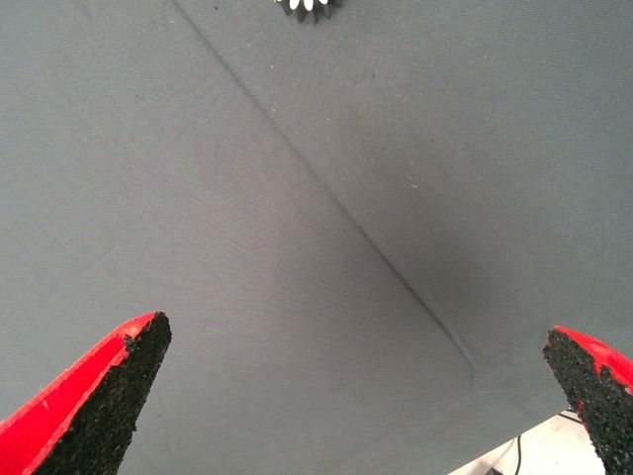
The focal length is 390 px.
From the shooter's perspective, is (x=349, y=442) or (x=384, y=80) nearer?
(x=384, y=80)

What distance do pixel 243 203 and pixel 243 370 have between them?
12.1cm

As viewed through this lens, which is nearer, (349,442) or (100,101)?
(100,101)

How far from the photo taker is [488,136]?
225mm

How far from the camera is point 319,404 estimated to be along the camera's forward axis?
10.95 inches

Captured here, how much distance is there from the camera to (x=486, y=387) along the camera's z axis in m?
0.264

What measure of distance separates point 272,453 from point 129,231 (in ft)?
0.642

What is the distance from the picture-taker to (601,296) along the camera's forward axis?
242 millimetres

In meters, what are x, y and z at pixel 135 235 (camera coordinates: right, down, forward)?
(-0.126, -0.004, 0.257)

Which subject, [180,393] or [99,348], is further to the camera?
[180,393]

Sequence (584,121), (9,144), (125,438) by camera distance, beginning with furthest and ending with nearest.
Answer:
(9,144) → (584,121) → (125,438)

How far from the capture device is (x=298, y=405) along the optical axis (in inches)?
11.01

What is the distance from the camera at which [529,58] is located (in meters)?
0.214

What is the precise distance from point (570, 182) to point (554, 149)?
0.073ft

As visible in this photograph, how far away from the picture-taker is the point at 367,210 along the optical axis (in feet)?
0.791

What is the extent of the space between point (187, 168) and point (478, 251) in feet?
0.628

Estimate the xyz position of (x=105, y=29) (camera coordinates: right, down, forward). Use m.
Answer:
(-0.130, -0.127, 0.227)

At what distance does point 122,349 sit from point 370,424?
0.793 feet

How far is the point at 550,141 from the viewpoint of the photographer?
0.223 meters

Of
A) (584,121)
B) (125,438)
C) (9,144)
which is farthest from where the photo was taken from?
(9,144)

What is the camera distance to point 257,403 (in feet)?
0.926

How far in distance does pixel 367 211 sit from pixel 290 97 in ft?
0.272

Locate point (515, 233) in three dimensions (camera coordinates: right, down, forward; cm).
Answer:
(11.9, -0.5, 23.7)
